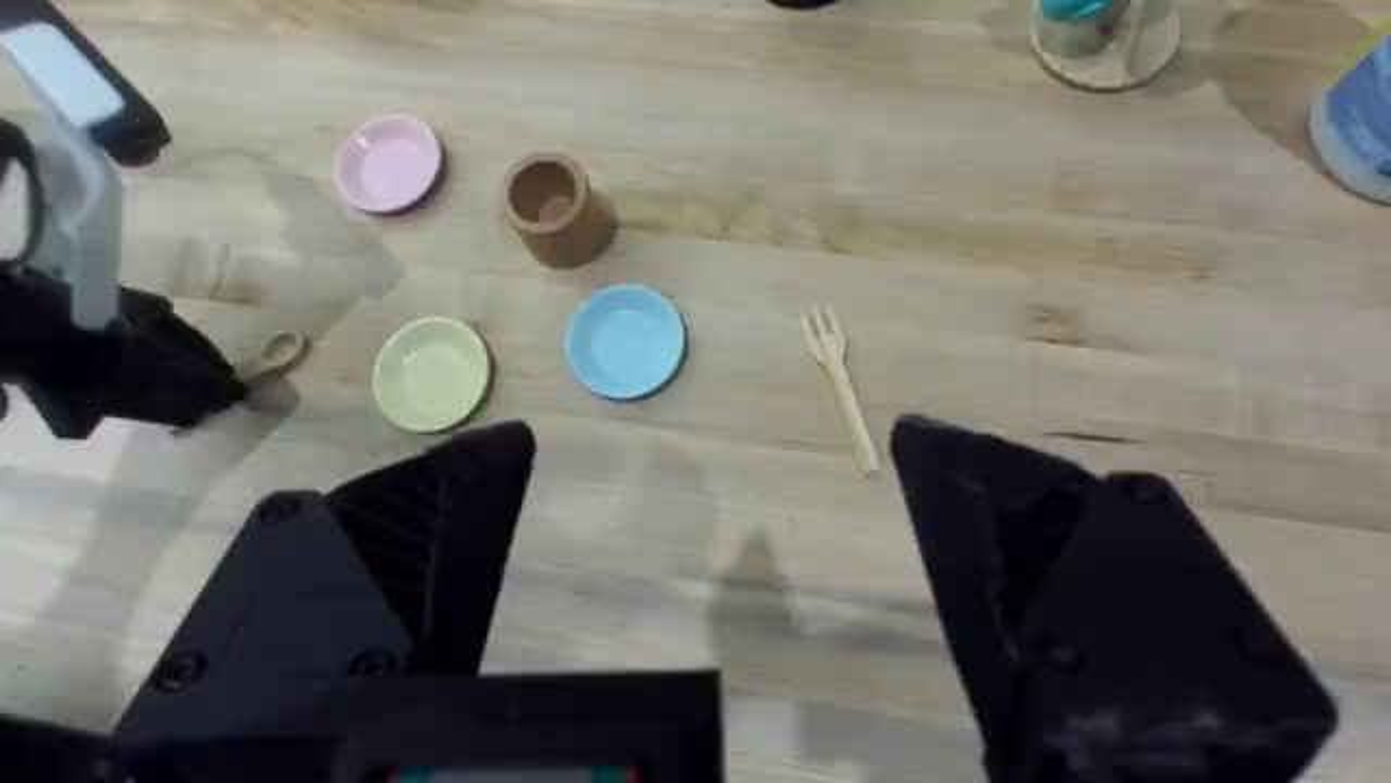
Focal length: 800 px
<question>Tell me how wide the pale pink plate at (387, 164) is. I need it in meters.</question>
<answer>0.081</answer>
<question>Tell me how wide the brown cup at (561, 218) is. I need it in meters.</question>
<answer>0.055</answer>
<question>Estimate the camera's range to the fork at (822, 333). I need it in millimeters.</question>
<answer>519</answer>
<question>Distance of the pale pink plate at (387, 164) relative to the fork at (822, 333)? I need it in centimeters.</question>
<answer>34.2</answer>
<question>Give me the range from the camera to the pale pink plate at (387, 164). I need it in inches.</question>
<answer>23.0</answer>
